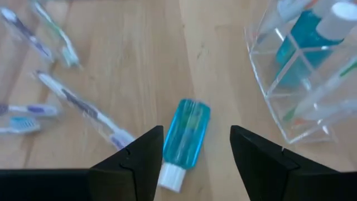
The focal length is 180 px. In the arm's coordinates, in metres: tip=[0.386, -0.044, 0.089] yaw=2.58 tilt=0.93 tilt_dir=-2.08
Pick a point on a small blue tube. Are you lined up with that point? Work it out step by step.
Small blue tube: pixel (186, 136)
Going straight down, the gripper lands at: (195, 161)
Offset right in the picture ≈ -0.008 m
Offset up in the picture ≈ 0.024 m
Picture right, in the arm's axes = (cos(yaw), sin(yaw)) = (cos(2.58), sin(2.58)) = (-0.846, 0.533)
Picture up, in the arm's axes = (-sin(yaw), cos(yaw)) = (-0.533, -0.846)
Move = offset right × picture right + offset up × picture up = -0.008 × (-0.846, 0.533) + 0.024 × (-0.533, -0.846) = (-0.006, -0.025) m
Target = tip + move = (0.386, -0.044) + (-0.006, -0.025) = (0.380, -0.069) m
Distance to move = √((-0.006)² + (-0.025)²) = 0.026 m
Lined up (within 0.02 m)? 0.026 ≥ 0.02, so no
